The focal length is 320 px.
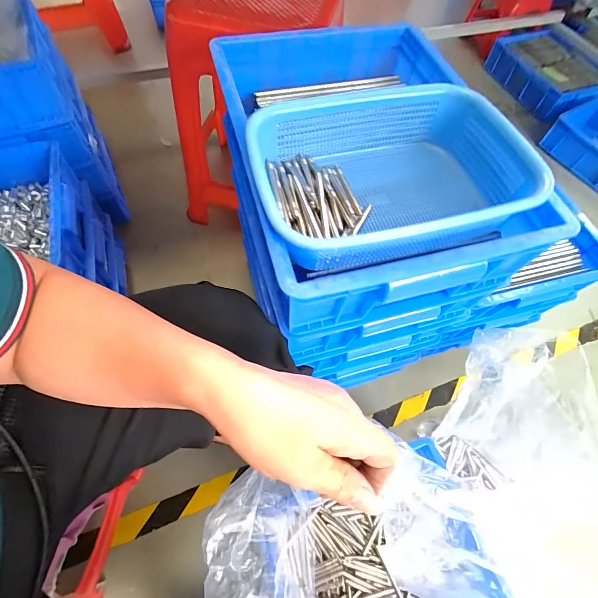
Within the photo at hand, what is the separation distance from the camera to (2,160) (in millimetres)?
612

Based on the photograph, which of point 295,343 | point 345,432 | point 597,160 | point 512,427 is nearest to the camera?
point 345,432

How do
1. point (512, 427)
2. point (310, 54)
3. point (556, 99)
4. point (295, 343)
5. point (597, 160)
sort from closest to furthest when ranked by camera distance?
1. point (295, 343)
2. point (310, 54)
3. point (512, 427)
4. point (597, 160)
5. point (556, 99)

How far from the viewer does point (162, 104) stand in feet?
3.837

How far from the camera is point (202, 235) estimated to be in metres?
0.930

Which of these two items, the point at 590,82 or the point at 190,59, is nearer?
the point at 190,59

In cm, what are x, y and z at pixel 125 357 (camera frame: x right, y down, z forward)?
(-11.9, 4.0, 22.2)

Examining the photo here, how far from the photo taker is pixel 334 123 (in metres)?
0.399

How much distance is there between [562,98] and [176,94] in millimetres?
1387

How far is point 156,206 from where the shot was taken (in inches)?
51.91

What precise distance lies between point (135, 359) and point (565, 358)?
0.947m

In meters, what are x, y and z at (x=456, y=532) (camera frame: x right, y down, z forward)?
(0.191, 0.283, 0.392)

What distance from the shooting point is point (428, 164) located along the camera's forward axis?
0.421 meters

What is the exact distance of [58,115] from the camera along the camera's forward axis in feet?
2.068

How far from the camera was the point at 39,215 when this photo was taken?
23.33 inches

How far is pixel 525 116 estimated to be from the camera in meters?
1.337

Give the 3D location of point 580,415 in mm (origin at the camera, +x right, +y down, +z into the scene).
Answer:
(626, 258, 718)

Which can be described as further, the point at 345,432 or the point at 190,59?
the point at 190,59

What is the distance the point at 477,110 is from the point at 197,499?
778 mm

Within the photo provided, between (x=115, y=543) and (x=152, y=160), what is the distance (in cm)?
119.1

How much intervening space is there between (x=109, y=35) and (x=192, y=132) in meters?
0.772

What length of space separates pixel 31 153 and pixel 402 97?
67.7cm

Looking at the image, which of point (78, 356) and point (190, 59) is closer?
point (78, 356)
